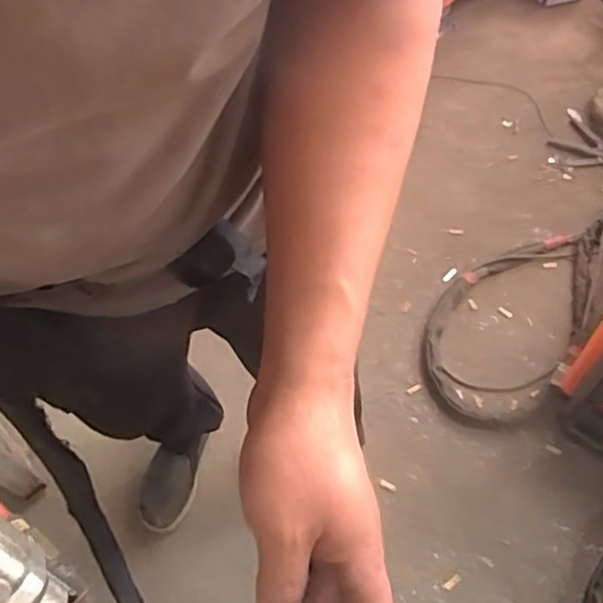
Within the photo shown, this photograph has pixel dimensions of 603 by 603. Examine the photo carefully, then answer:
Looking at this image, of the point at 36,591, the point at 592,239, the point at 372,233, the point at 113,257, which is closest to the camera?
the point at 36,591

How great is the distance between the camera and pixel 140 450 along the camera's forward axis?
127.7cm

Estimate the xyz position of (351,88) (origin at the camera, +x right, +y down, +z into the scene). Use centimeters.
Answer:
(2.7, -11.1, 31.5)

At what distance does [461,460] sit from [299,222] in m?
1.075

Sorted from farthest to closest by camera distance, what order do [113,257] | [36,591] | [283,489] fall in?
[113,257]
[283,489]
[36,591]

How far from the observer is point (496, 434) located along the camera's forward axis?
1.293 meters

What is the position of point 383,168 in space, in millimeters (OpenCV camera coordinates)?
(44, -71, 323)

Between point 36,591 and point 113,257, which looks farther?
point 113,257

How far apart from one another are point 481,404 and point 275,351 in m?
1.101

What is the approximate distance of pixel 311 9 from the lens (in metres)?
0.312

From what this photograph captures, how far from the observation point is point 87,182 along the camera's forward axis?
0.976 feet

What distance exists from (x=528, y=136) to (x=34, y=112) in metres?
1.719

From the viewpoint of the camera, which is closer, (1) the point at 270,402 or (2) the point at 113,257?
(1) the point at 270,402

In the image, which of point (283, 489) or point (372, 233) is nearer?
point (283, 489)

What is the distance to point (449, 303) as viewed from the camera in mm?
1438

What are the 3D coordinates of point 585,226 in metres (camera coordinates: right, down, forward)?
(0.725, -0.192, 1.522)

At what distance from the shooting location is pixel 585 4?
2.045 meters

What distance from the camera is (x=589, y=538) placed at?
1191 mm

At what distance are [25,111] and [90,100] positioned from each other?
2.4cm

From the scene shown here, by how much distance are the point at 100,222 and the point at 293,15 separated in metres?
0.147

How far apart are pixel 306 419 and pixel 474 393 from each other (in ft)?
3.643

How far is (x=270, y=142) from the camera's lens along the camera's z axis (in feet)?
1.103

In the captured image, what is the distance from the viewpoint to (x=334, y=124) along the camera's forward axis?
1.049 feet
